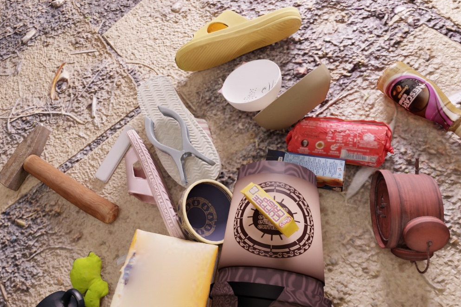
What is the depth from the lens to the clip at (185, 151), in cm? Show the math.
Edge pixels: (144, 122), (187, 182)
Actual size across the line of sight ≈ 13.7 cm
Size in the image = √((187 - 144)² + (182 - 122)²) = 74 px
Focal length ≈ 430 px
Depth = focal length × actual size / size in the image = 430 × 13.7 / 74 = 79.6 cm
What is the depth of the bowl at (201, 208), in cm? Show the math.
Edge pixels: (205, 178), (205, 243)
Actual size across the line of sight ≈ 11.3 cm
Size in the image = 243 - 178 = 65 px
Depth = focal length × actual size / size in the image = 430 × 11.3 / 65 = 74.8 cm
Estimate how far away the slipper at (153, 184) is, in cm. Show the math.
Edge pixels: (133, 129), (178, 237)
Actual size across the line of sight ≈ 21.9 cm
Size in the image = √((178 - 133)² + (237 - 129)²) = 117 px
Depth = focal length × actual size / size in the image = 430 × 21.9 / 117 = 80.5 cm
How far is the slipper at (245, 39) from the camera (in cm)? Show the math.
Edge pixels: (175, 60), (298, 10)
Actual size across the line of sight ≈ 27.0 cm
Size in the image = √((298 - 175)² + (60 - 10)²) = 133 px
Depth = focal length × actual size / size in the image = 430 × 27.0 / 133 = 87.3 cm
